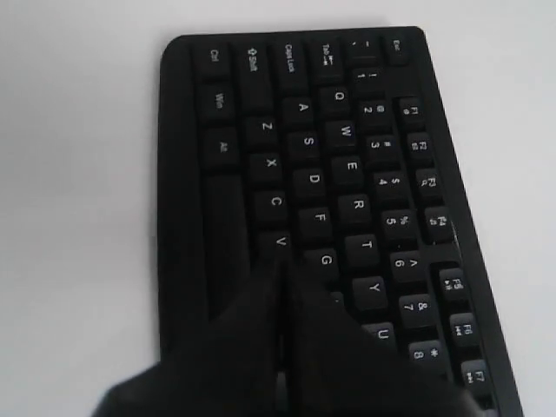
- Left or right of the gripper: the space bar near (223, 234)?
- left
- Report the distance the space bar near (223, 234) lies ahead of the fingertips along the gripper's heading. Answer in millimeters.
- 68 mm from the fingertips.
